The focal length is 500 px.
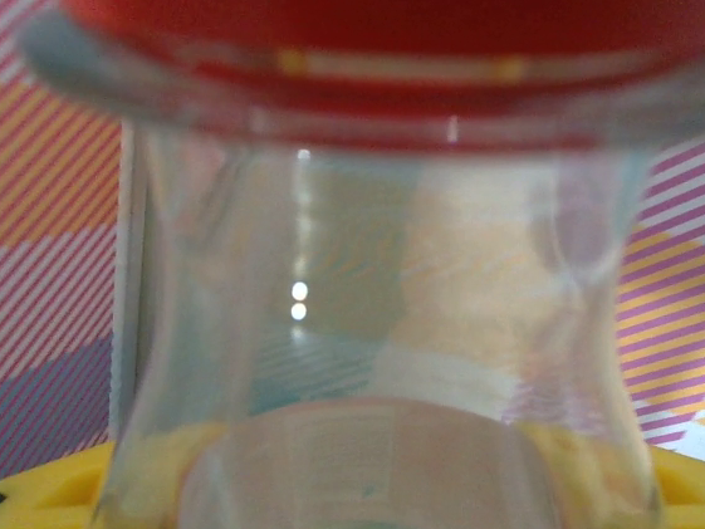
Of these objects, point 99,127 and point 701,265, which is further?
point 99,127

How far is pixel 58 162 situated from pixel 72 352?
0.134 m

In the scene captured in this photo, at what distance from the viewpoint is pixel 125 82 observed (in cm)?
19.4

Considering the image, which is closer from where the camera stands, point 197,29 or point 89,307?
point 197,29

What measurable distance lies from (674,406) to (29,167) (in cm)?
36.1

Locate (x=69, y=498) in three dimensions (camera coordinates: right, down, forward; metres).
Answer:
(-0.048, 0.040, 0.085)

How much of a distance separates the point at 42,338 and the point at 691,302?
36.9 centimetres

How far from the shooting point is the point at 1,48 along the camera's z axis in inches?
8.95

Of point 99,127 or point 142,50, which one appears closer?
point 142,50

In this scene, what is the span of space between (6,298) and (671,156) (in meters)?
0.354

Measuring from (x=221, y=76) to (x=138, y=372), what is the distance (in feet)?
0.886

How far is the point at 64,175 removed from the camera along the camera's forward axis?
28.1 cm

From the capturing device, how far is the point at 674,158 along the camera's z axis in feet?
0.734

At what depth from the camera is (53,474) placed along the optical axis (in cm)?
8.3

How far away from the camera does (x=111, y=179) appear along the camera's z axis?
0.312 m

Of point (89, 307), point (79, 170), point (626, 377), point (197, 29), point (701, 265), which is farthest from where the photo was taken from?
point (89, 307)

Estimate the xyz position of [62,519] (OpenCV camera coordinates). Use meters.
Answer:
(-0.046, 0.041, 0.080)

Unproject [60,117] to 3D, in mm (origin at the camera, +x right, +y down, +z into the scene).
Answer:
(-158, -80, 266)

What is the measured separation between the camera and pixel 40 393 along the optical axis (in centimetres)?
32.7

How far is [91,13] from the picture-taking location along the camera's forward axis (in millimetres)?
182

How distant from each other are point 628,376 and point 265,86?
0.232 metres

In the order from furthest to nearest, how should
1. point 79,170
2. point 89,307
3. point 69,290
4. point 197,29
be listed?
point 89,307 > point 69,290 > point 79,170 > point 197,29

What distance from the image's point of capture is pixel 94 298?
0.337 m
